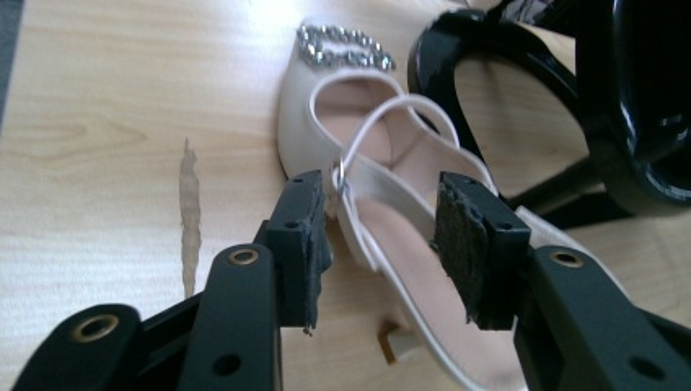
depth at the surface at (460,88):
31.5 cm
depth at the surface at (507,269):
7.8 cm
depth at the surface at (67,307):
13.6 cm
